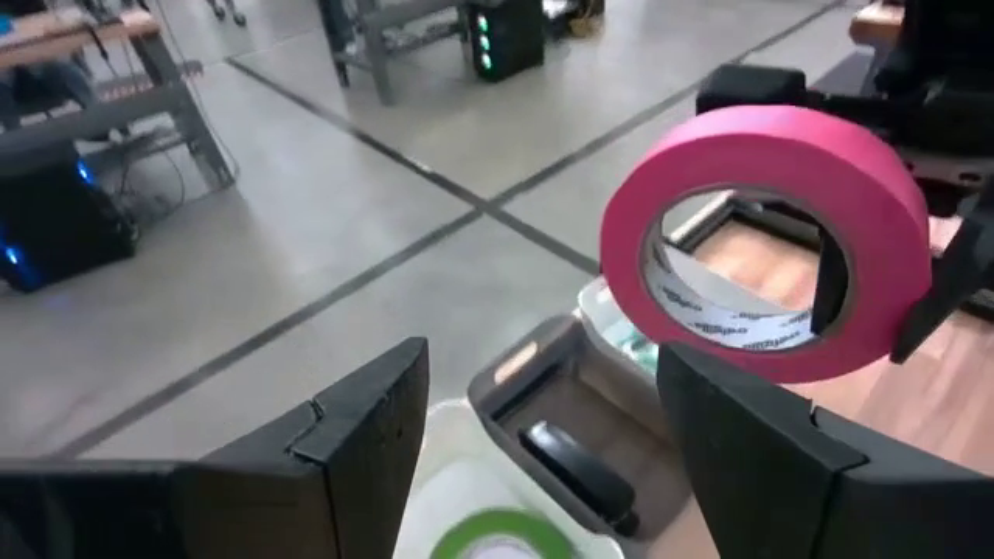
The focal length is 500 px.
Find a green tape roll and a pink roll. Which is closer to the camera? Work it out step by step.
Green tape roll: at (502, 534), depth ≈ 40.7 cm
Pink roll: at (788, 152), depth ≈ 16.5 cm
Depths: 16.5 < 40.7
Answer: pink roll
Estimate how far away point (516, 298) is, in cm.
190.0
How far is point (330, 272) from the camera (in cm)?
213.8
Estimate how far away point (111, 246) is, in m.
2.39
